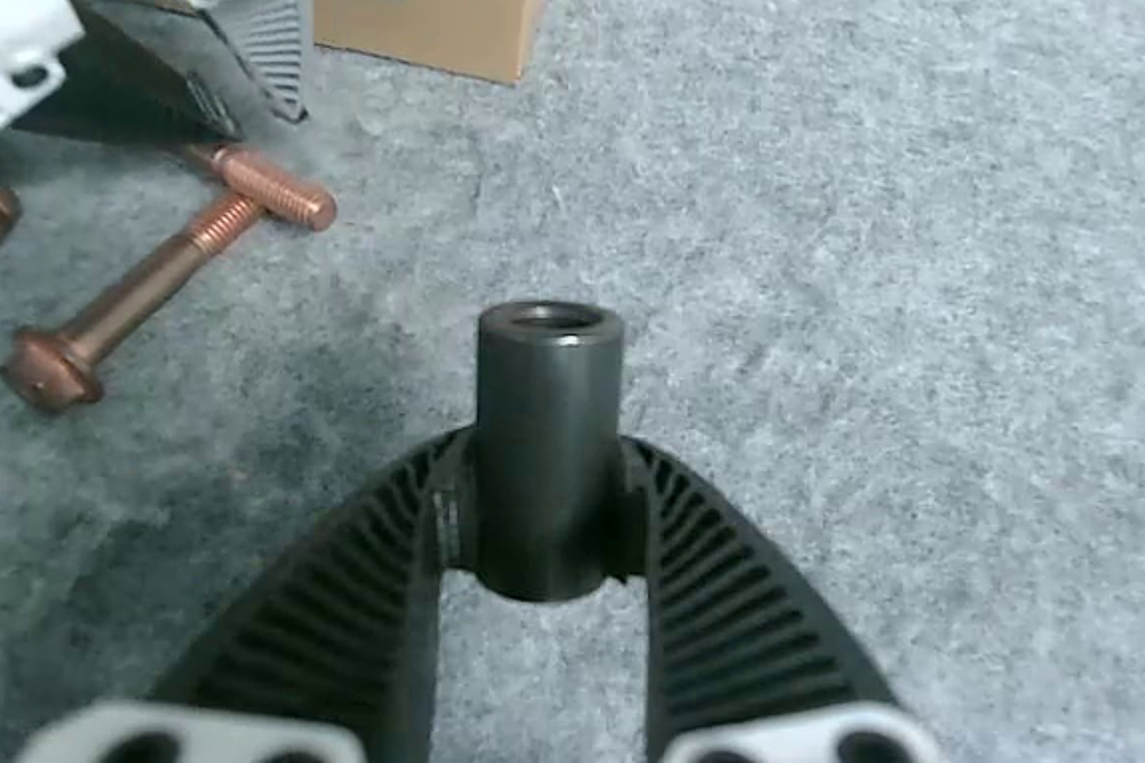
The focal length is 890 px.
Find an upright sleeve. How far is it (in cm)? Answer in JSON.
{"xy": [549, 386], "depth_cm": 11.0}
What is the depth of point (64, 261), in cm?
20.3
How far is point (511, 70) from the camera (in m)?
0.248
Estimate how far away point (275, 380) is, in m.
0.193
